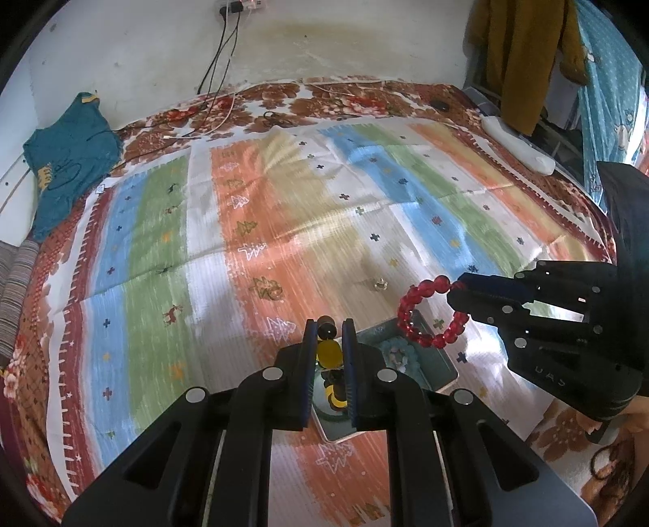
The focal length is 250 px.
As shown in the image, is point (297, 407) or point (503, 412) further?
point (503, 412)

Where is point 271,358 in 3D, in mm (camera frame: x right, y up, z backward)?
(-67, -105, -268)

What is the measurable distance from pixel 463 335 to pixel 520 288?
7.09 inches

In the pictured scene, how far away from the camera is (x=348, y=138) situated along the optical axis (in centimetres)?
62.0

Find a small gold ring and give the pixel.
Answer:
(380, 284)

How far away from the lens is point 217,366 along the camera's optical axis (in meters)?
0.251

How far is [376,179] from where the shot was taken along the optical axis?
0.499 m

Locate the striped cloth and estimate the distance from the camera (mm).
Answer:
(284, 211), 420 mm

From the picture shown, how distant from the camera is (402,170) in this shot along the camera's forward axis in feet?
1.737

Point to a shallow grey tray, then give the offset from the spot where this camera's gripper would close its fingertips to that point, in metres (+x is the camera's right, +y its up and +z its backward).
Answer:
(438, 357), offset (0.111, -0.056, -0.094)

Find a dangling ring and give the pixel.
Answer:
(430,314)

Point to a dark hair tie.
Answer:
(609, 466)

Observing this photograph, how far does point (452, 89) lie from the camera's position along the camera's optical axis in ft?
2.887

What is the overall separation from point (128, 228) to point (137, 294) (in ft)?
0.599

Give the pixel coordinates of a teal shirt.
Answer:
(67, 158)

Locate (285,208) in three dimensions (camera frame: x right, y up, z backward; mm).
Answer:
(-76, 102, -423)

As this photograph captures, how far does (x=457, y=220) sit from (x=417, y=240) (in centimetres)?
12.4

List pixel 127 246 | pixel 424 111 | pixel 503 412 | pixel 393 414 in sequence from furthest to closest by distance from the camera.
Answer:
pixel 424 111 > pixel 127 246 > pixel 503 412 > pixel 393 414

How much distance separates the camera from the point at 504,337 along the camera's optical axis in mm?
106

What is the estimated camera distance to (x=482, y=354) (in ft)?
0.880

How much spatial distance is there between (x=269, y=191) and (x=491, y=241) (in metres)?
0.451

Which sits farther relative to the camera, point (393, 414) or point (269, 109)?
point (269, 109)

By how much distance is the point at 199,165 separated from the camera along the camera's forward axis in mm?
502
